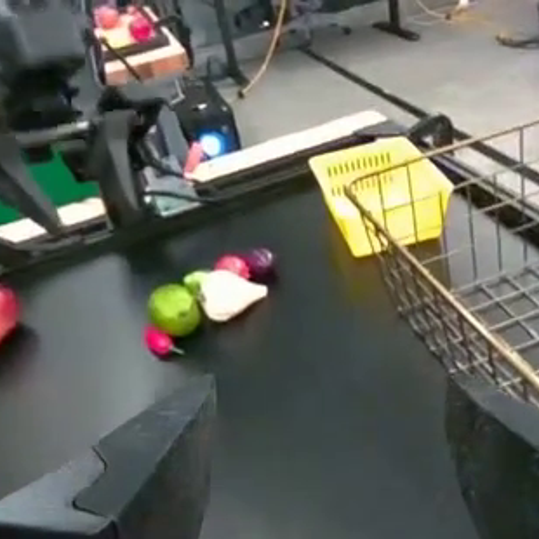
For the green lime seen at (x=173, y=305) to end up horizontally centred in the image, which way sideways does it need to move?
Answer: right
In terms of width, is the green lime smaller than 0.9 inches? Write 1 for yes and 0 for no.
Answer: 0
